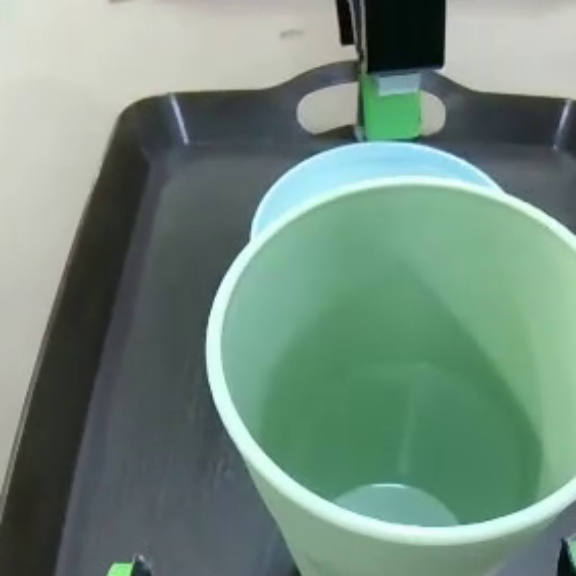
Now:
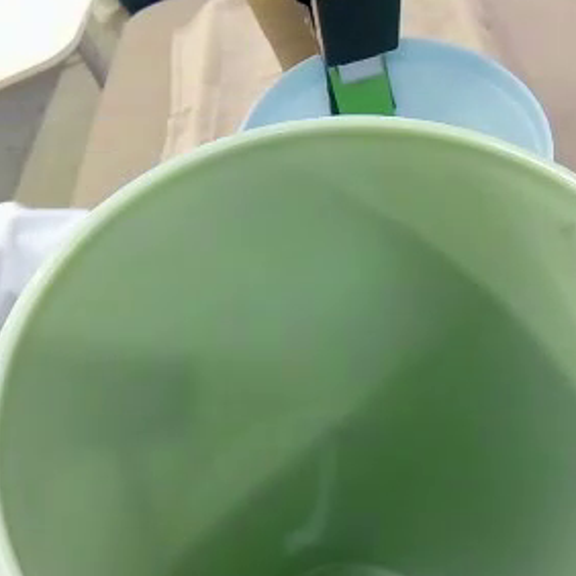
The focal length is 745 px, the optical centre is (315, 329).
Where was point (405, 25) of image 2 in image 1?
out of view
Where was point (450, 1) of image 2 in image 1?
out of view
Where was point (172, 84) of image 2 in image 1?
out of view
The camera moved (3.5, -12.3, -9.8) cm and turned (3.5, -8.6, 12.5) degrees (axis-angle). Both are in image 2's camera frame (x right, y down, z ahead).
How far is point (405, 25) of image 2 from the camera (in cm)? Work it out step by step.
Match in image 1: out of view, so can't triangulate
Estimated depth ~ 75.1 cm
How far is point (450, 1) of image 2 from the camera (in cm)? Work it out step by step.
Match in image 1: out of view, so can't triangulate
Estimated depth ~ 73.0 cm
